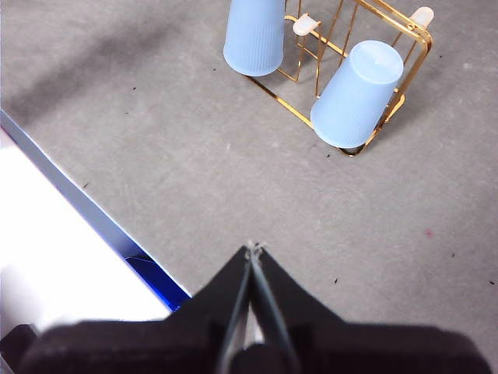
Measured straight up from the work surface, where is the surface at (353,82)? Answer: 5.4 inches
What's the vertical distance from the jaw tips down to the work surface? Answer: 12.0 inches
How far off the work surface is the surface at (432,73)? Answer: 0.0 inches
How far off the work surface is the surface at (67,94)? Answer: 0.0 inches
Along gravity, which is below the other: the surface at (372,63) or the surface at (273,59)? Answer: the surface at (273,59)
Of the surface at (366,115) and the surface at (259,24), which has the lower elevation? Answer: the surface at (366,115)
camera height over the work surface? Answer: 17.3 inches
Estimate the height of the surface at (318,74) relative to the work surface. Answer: 0.8 inches
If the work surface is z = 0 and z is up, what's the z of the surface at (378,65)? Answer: 5.7 inches
